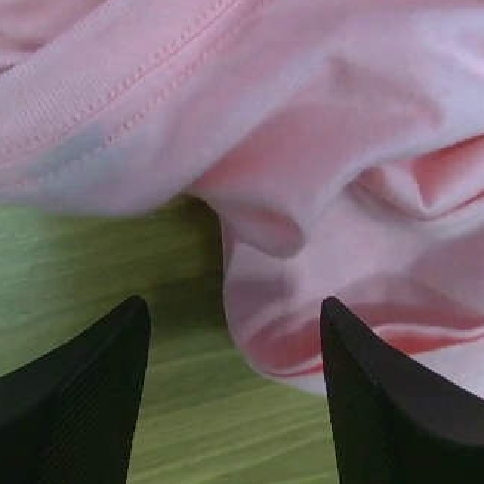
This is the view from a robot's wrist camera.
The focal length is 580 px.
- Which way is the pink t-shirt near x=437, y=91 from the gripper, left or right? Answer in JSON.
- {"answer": "right"}
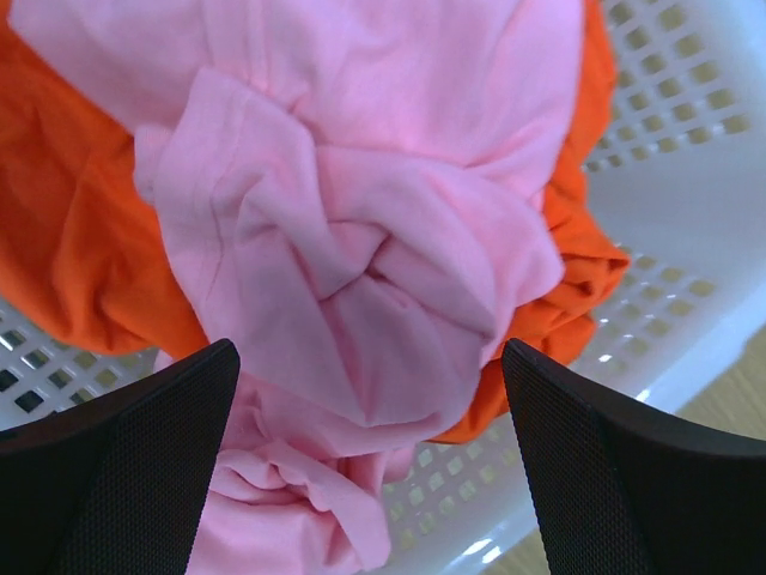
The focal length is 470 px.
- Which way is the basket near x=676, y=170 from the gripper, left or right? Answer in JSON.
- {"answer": "right"}
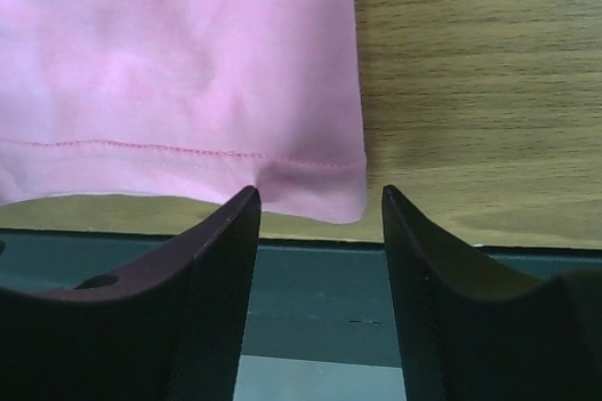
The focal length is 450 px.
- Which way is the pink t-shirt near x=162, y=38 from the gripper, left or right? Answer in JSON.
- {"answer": "left"}
